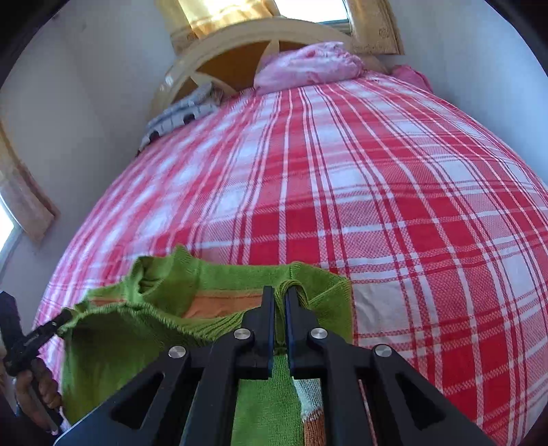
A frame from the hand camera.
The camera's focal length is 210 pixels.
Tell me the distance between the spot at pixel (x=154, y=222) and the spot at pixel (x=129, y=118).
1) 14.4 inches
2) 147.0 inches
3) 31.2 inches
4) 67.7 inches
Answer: 4
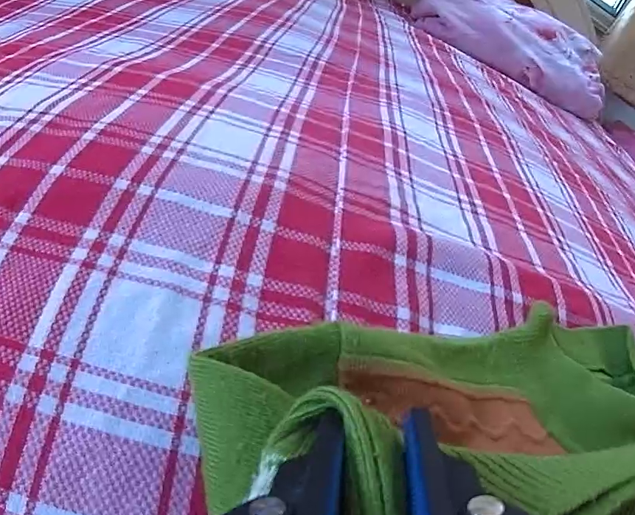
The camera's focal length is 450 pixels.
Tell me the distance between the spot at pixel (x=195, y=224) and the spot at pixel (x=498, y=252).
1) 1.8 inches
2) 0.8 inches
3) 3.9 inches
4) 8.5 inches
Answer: 4
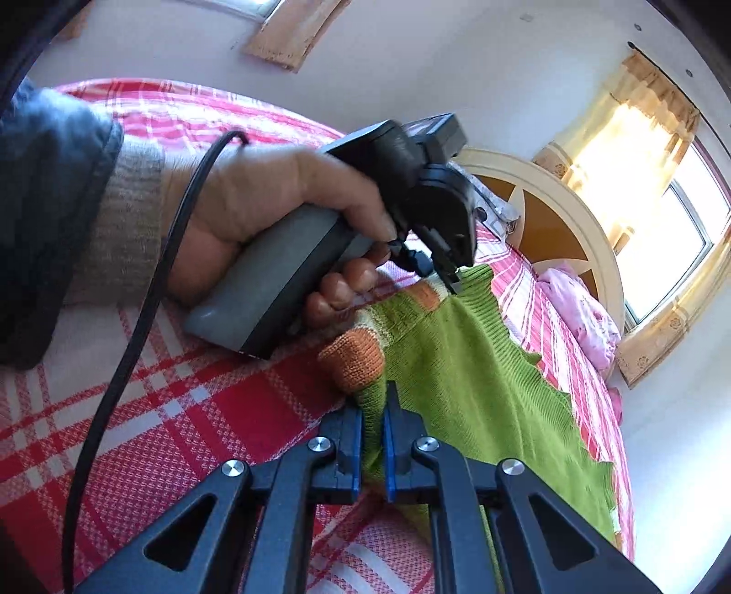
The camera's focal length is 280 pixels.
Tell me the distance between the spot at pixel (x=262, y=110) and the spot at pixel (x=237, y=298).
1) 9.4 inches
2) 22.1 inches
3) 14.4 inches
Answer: 2
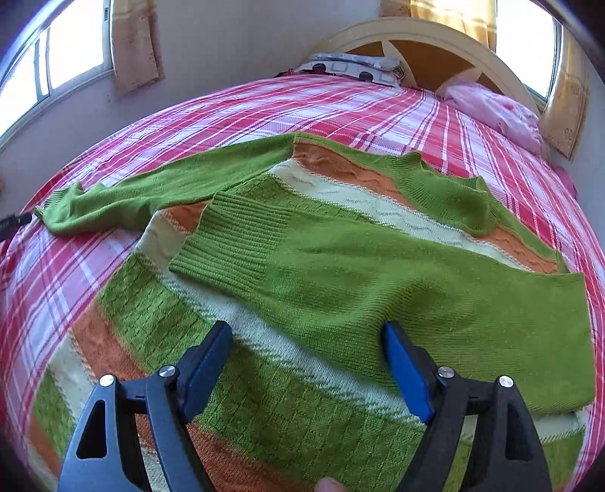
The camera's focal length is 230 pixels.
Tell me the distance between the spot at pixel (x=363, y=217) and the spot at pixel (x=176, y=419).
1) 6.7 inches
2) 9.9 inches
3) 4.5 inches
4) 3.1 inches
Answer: 1
